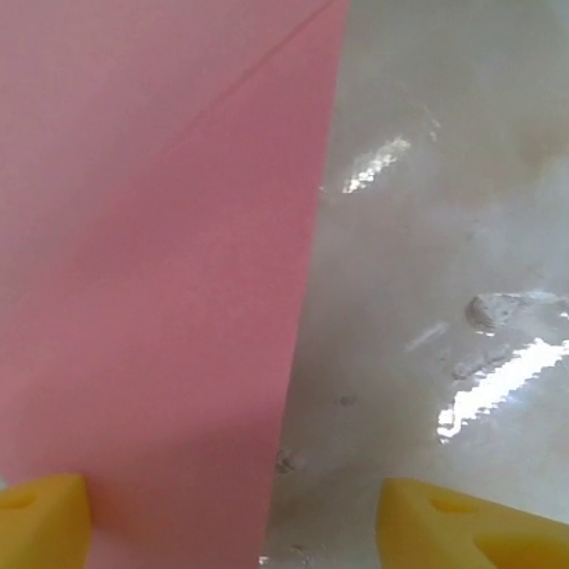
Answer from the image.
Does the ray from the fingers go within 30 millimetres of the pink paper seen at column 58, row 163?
No.
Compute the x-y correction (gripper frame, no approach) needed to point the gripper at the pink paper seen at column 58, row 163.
Go 32 millimetres to the left and 52 millimetres up.
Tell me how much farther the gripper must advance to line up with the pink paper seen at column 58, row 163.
Roughly 30 millimetres ahead of the tips.
